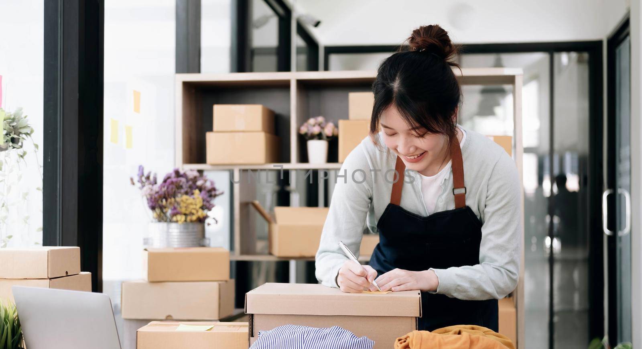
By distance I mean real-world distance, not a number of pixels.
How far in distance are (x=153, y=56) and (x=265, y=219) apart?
94 cm

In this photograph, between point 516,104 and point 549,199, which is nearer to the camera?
point 516,104

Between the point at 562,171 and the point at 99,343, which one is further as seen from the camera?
the point at 562,171

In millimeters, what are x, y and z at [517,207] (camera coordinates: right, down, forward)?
(472, 80, 1440)

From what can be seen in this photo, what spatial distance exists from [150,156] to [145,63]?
0.41m

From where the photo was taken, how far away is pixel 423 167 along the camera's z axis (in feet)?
4.74

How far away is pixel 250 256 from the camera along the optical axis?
9.17 ft

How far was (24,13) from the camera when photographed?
5.86 feet

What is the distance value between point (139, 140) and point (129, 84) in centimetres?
24

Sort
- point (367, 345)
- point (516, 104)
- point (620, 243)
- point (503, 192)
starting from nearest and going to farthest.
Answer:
point (367, 345)
point (503, 192)
point (516, 104)
point (620, 243)

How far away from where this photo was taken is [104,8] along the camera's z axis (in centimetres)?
219

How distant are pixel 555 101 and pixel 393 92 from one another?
3.17 m

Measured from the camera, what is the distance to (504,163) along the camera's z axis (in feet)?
4.82

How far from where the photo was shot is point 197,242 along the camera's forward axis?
2398 mm

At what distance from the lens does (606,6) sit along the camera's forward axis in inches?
158

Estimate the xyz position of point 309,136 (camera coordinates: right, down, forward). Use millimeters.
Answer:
(-54, -181, 2846)

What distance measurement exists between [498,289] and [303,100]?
1791mm

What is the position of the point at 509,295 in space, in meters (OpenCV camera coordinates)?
(0.87, 0.56, 2.78)

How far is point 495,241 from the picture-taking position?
55.4 inches

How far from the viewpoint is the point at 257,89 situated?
10.2ft

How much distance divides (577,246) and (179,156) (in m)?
2.79

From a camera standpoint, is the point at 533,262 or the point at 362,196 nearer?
the point at 362,196

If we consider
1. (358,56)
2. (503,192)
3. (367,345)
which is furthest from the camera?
(358,56)
